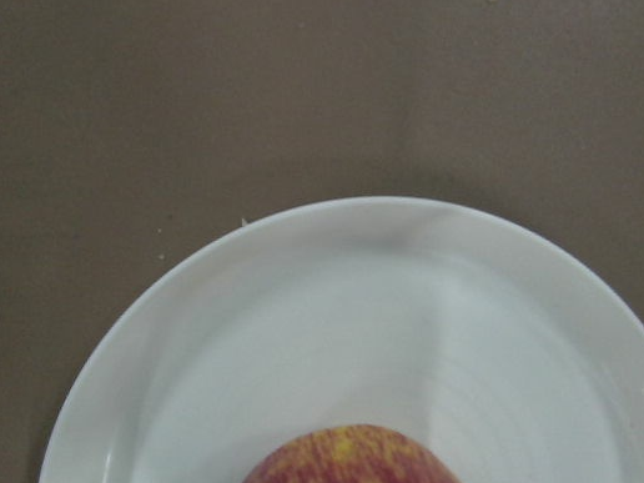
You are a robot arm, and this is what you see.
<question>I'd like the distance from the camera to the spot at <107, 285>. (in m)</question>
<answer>Estimated at 0.170 m.</answer>
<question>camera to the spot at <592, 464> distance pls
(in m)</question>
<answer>It's about 0.169 m away.</answer>
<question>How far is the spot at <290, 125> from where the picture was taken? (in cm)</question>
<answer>Estimated at 17.4 cm.</answer>
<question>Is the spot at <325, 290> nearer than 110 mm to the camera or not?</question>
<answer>No</answer>
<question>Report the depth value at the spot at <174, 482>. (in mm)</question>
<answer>163 mm or so.</answer>
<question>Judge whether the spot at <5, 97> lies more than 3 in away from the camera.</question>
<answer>Yes</answer>
